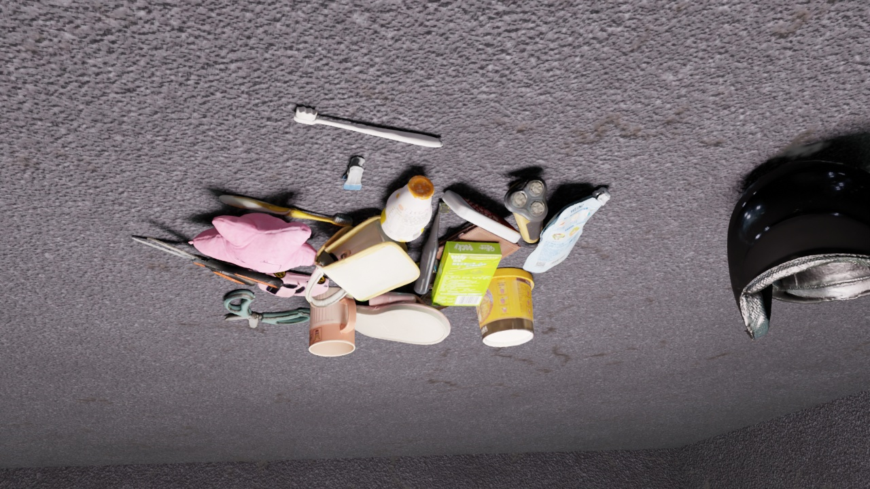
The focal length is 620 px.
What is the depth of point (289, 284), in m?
1.052
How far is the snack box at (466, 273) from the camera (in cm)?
100.8
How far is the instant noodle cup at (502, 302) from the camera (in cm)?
113.5
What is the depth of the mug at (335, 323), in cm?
112.6
